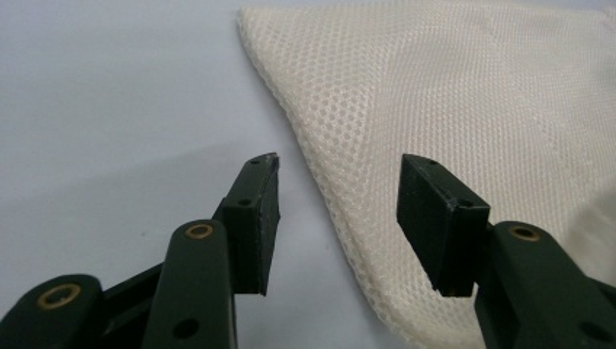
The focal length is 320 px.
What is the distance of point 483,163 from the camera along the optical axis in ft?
0.622

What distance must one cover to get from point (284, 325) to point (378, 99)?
0.123 m

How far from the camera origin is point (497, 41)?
0.245m

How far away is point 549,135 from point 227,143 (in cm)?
22.1

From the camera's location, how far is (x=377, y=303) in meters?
0.129

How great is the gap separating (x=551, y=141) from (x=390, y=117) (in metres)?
0.132

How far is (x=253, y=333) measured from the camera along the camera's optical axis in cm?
12.0

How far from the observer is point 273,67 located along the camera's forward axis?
0.525 feet

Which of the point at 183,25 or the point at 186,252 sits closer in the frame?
the point at 186,252

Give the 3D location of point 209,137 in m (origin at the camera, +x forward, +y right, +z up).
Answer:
(0.143, -0.044, 0.017)

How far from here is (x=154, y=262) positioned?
118 millimetres

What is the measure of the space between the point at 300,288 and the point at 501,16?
0.885 feet

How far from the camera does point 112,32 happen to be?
0.146m

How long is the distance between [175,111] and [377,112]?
0.102m

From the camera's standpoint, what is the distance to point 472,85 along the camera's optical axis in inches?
8.44

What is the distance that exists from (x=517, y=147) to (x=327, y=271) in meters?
0.157

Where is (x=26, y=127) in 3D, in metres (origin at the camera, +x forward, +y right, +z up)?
(0.120, -0.107, 0.018)

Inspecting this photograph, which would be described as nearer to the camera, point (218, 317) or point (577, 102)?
point (218, 317)

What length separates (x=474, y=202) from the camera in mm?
73

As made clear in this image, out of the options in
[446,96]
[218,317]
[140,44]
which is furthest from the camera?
[446,96]

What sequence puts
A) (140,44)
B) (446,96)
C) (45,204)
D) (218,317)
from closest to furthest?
(218,317) → (45,204) → (140,44) → (446,96)

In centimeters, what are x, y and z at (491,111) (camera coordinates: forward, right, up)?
(21.0, 12.4, 4.2)

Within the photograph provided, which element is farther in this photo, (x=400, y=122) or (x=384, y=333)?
(x=400, y=122)
